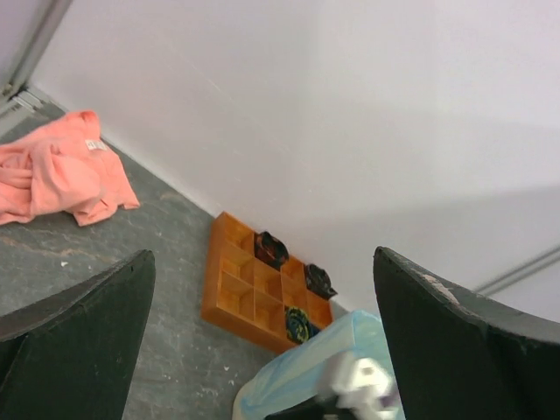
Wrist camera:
> How far apart are the surface at 85,392 and the surface at 353,201 in real space, point to point in cm? Tell me briefly.
Around 85.1 cm.
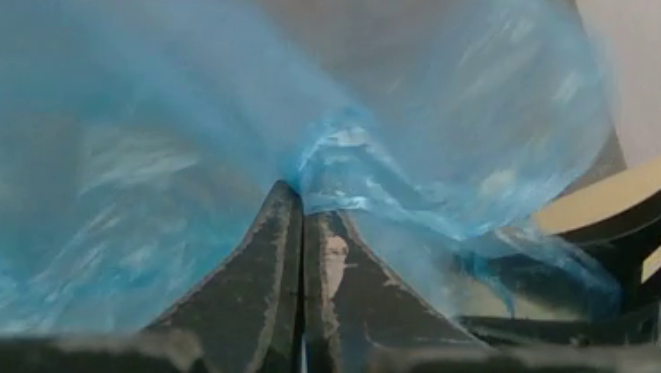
> How far apart are the surface at 267,268 and the surface at 611,243 in real space, point to point in cm? Tell me briefly.
Around 31.0 cm.
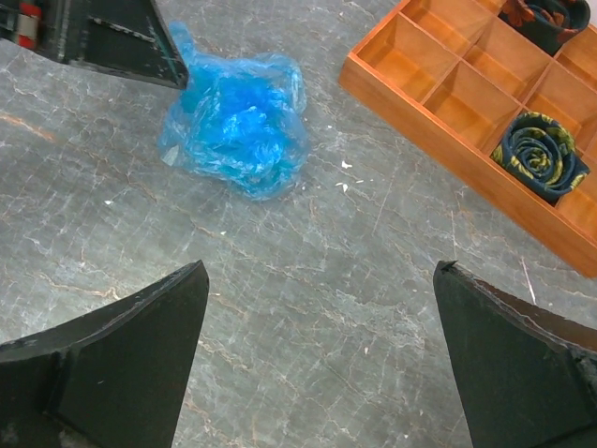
> How far apart are the surface at 305,350 and the surface at 366,419 in real space, point to point in cm? Tell me briefly.
Around 7.9 cm.
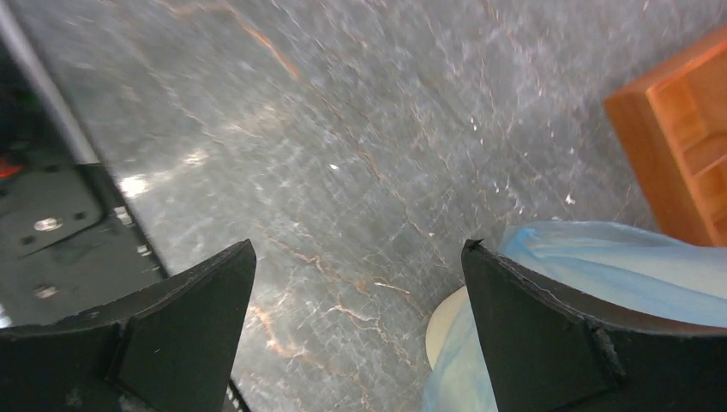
> How far apart are the surface at 429,209 and the surface at 231,112 in real space, point to point in cm? Tell me briefly.
Around 18.6 cm.
